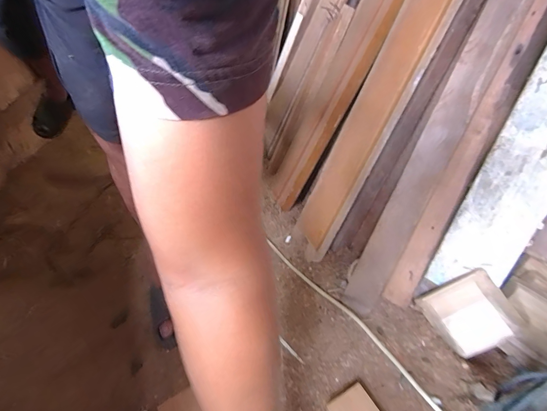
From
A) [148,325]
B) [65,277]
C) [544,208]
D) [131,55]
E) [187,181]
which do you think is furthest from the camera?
[65,277]

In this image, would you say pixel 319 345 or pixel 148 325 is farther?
pixel 148 325

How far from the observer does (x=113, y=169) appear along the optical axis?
546 millimetres

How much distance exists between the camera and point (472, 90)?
57.6cm

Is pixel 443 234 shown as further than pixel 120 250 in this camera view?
No

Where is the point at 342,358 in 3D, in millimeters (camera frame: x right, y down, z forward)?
(136, 303, 610)

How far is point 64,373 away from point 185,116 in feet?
2.39

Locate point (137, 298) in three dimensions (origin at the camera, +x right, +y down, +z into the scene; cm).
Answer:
(-34.5, 23.5, 77.4)

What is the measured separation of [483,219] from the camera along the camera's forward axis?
60.0 cm

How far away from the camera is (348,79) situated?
2.731 ft

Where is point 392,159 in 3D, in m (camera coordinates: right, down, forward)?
(0.293, -0.112, 0.755)

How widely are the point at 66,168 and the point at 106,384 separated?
3.143 feet

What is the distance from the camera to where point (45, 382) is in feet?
2.00

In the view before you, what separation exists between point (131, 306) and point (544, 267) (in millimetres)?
975

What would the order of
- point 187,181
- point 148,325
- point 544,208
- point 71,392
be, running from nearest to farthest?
point 187,181 < point 544,208 < point 71,392 < point 148,325

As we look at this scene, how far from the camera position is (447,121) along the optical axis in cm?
60.5

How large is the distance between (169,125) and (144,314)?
0.71 meters

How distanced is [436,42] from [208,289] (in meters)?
0.69

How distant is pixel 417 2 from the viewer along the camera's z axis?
663mm

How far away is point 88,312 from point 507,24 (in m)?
1.06

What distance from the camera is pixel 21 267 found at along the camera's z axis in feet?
2.56

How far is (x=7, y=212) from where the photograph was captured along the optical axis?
0.89m

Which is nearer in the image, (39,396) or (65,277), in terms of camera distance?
(39,396)
